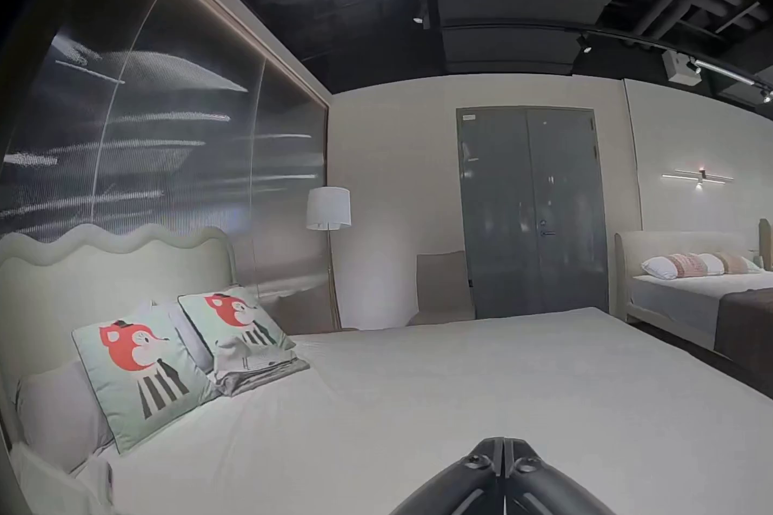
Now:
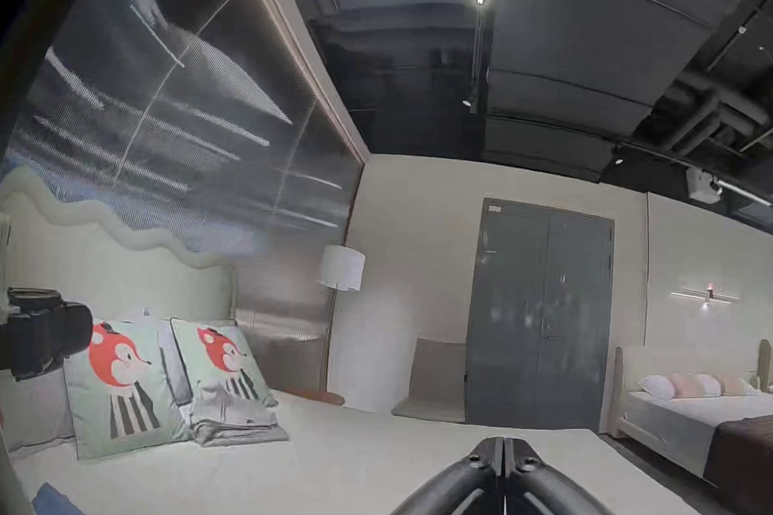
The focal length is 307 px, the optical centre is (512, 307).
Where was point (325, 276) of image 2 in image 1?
[315, 220]
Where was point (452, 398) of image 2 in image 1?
[460, 304]
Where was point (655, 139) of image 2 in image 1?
[623, 25]
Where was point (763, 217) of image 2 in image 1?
[749, 97]
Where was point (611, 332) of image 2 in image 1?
[607, 220]
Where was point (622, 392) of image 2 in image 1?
[626, 277]
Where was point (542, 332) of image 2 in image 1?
[538, 230]
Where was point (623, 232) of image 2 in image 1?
[604, 121]
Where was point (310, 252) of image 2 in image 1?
[294, 205]
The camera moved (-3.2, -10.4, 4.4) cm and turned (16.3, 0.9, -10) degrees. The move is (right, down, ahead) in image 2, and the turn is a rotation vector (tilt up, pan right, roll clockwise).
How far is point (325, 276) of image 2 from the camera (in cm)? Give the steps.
In image 1: (315, 220)
Lens distortion: too large to triangulate
Depth by eye ≈ 203.3 cm
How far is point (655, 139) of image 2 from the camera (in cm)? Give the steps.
In image 1: (623, 25)
Lens distortion: too large to triangulate
Depth by eye ≈ 331.1 cm
